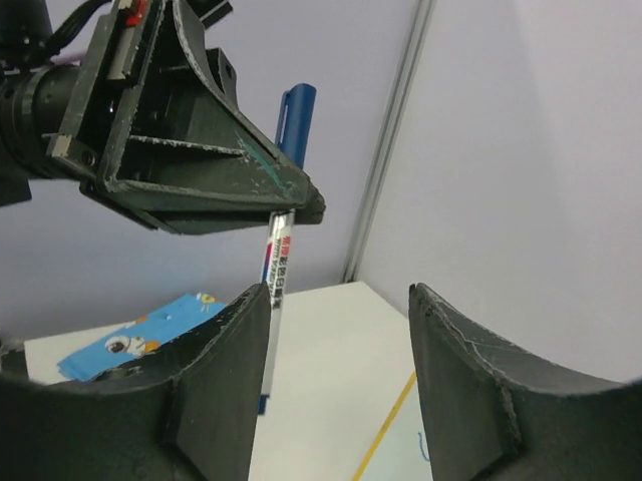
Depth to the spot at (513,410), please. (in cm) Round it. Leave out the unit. 6
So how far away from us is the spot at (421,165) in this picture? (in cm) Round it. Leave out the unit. 93
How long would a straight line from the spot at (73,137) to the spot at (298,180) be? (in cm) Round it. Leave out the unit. 9
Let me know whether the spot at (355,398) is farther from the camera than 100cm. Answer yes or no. no
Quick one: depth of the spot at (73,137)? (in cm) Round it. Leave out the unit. 17
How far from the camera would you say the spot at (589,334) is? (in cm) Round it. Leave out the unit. 68
